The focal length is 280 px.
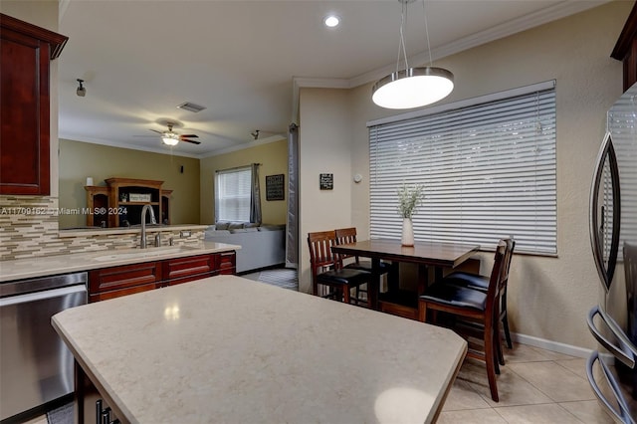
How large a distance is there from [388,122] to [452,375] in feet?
10.2

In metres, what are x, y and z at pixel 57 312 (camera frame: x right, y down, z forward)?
(-1.57, 0.60, 1.71)

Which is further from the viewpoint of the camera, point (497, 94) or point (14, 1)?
point (497, 94)

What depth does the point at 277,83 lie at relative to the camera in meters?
3.70

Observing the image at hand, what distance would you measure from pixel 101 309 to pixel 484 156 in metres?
3.07

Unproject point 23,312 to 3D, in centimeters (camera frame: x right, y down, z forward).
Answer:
(-166, 56, 160)

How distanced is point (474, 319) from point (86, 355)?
10.0 feet

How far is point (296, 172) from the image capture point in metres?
4.46

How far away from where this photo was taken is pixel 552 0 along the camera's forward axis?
2.26 meters

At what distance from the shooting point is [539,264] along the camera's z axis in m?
2.47

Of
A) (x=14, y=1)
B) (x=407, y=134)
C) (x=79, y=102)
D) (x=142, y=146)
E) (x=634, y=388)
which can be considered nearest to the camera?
(x=634, y=388)

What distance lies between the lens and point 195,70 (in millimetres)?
3346

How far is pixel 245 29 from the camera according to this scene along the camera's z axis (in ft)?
8.58

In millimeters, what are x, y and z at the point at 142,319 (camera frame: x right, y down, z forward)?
(-574, 353, 930)

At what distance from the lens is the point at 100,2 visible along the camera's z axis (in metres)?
2.25

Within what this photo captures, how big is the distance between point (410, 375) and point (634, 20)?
2540 millimetres

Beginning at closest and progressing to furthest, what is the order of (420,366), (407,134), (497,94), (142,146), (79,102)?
1. (420,366)
2. (497,94)
3. (407,134)
4. (79,102)
5. (142,146)

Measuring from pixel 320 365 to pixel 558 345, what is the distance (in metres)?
2.74

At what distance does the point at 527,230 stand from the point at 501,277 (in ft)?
2.89

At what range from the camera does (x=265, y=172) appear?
658cm

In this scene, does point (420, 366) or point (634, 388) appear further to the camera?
point (634, 388)

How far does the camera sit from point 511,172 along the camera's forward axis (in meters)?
2.61

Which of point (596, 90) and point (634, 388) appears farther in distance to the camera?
point (596, 90)
